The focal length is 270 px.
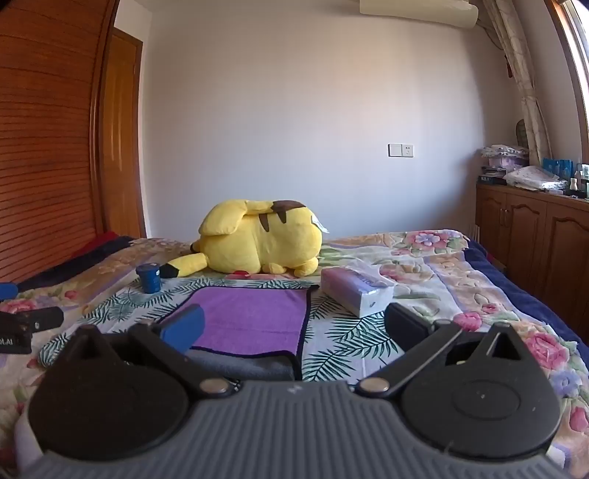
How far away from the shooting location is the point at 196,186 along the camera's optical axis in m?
1.83

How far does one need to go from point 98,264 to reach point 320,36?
1820 millimetres

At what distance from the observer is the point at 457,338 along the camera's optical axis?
7.2cm

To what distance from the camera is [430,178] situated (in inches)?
62.95

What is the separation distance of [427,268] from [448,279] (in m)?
0.09

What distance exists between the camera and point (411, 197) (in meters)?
1.65

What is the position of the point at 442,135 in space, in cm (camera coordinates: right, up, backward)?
(96.4, 70.4, -151.3)

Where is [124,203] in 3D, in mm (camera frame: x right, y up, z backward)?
(-1228, 271, -1658)

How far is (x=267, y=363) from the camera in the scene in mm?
347

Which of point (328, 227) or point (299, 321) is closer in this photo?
point (299, 321)

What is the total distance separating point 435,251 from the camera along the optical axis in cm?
86.9

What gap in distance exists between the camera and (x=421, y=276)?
27.85 inches

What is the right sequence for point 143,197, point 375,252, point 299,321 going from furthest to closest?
point 143,197 → point 375,252 → point 299,321

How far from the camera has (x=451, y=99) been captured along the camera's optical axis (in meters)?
1.44

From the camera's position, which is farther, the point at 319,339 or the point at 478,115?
the point at 478,115

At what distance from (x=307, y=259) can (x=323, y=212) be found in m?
1.01

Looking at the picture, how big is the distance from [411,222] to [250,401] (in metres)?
1.82

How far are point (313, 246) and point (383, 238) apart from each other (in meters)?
0.38

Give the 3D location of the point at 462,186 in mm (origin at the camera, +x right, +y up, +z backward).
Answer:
(1121, 376, -1572)

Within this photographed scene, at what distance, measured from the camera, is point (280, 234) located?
0.78 m

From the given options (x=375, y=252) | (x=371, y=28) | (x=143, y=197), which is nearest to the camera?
(x=375, y=252)

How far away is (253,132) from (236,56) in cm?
59.5

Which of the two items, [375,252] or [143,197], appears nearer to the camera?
[375,252]
